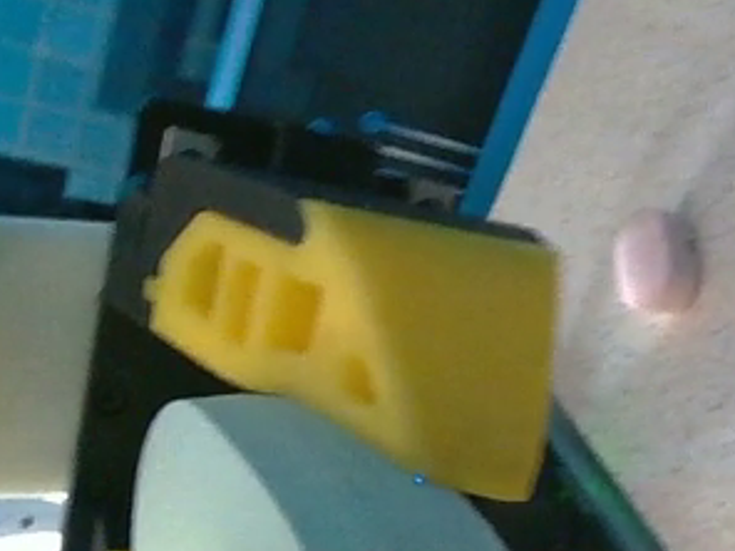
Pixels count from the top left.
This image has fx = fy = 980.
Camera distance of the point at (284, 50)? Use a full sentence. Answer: In camera coordinates, the point at (284, 50) has a depth of 28.9 inches.
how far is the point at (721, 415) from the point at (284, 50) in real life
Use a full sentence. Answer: The point at (284, 50) and the point at (721, 415) sit about 16.8 inches from each other.
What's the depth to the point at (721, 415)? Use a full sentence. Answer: The photo places the point at (721, 415) at a depth of 18.3 inches.
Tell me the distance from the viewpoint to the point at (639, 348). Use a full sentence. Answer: Looking through the camera, the point at (639, 348) is about 21.1 inches away.
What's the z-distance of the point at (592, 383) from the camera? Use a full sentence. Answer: By my estimate, the point at (592, 383) is 22.5 inches from the camera.
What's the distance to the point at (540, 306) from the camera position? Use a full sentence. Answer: The camera depth at the point at (540, 306) is 4.5 inches.
